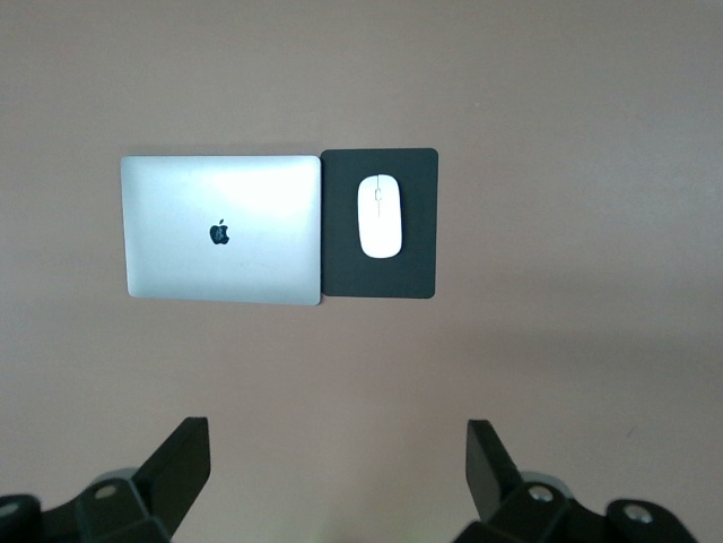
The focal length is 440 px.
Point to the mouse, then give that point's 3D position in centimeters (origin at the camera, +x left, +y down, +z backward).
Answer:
(380,215), at (-2.1, -8.3, -60.0)

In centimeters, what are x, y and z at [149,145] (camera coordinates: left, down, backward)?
(31.6, -19.2, -63.9)

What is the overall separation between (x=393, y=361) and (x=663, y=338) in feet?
1.217

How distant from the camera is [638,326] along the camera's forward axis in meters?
0.594

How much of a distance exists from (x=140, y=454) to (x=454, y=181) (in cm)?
65.5

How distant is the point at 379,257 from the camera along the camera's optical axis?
0.613m

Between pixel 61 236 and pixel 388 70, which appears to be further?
pixel 61 236

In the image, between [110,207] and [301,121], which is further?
[110,207]

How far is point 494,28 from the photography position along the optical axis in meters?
0.564

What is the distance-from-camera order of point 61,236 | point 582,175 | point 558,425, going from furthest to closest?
point 61,236
point 558,425
point 582,175

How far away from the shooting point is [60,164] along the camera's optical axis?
2.161 feet

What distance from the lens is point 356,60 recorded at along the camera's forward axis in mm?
590

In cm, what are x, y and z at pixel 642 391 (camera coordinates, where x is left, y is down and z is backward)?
(-38.6, 16.1, -60.5)

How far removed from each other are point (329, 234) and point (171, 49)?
0.346 meters

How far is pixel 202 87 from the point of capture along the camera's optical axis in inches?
24.35

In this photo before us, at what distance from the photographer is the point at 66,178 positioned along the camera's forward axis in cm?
66.0

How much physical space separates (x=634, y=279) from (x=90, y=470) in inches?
35.13

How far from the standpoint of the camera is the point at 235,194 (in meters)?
0.625
